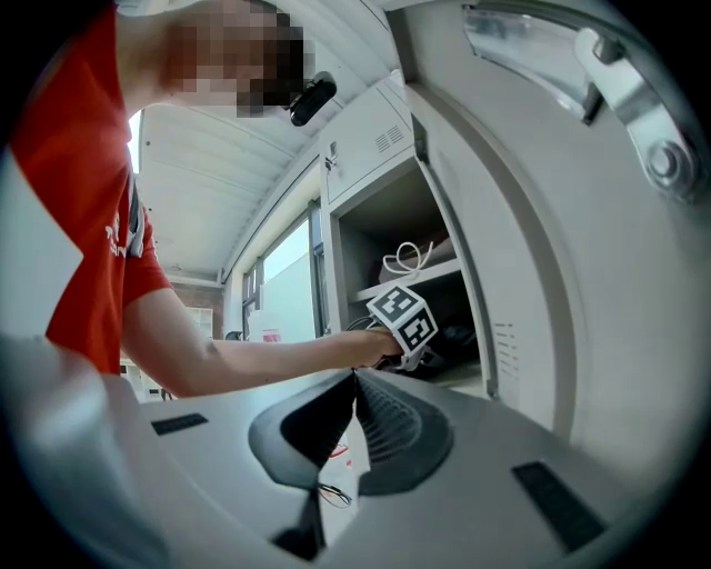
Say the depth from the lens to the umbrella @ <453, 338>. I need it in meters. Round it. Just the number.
0.3
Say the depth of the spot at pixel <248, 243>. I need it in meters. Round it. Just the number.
2.5
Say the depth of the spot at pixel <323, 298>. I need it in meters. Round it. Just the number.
1.5
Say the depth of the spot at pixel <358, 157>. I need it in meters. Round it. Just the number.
0.4
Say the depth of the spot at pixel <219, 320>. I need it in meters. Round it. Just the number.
3.4
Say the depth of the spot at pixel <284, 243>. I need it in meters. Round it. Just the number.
2.3
